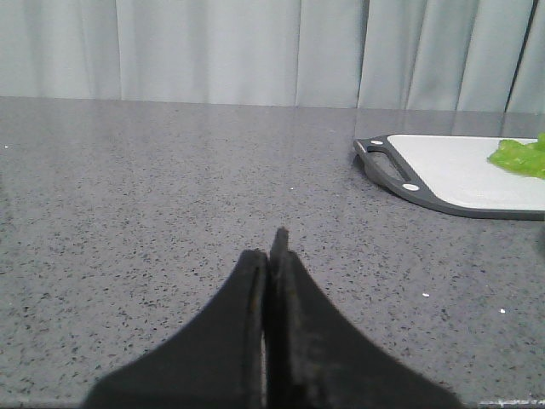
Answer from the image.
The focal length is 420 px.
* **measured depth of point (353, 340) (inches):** 3
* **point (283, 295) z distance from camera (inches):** 4
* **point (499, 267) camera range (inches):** 12
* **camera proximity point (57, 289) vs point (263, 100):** point (57, 289)
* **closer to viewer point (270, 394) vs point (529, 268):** point (270, 394)
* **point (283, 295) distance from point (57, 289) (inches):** 8
